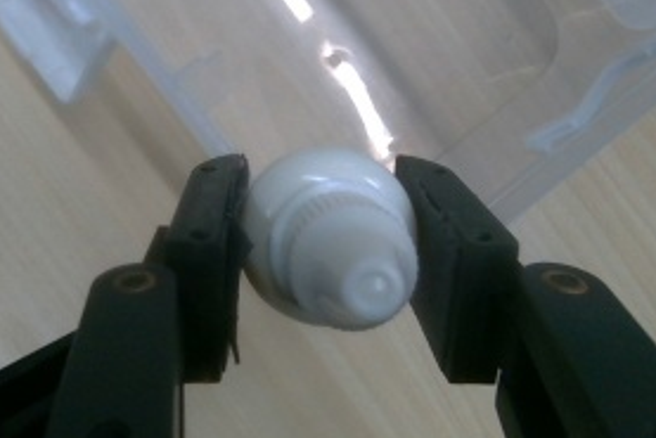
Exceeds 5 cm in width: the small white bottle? No.
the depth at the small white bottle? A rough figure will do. 8 cm.
